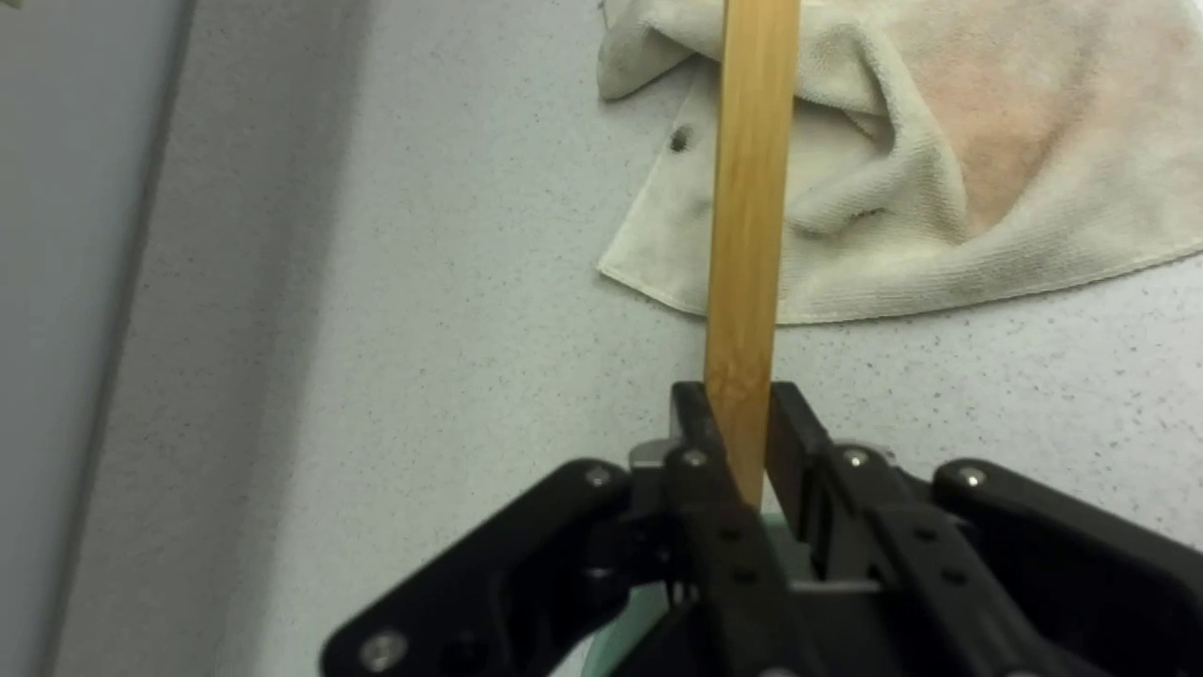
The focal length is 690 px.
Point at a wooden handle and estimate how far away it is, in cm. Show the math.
Pixel: (762, 167)
Edges: (711, 250), (779, 254)
Apparent size = √((779 − 711)² + (254 − 250)²) = 68 px
Actual size ≈ 1.5 cm
Distance from the camera = focal length × actual size ÷ apparent size = 690 × 1.5 ÷ 68 = 15.2 cm
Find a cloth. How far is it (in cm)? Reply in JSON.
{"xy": [996, 181], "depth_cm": 28.3}
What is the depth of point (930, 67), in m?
0.304
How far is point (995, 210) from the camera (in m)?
0.280
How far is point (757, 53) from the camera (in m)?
0.149
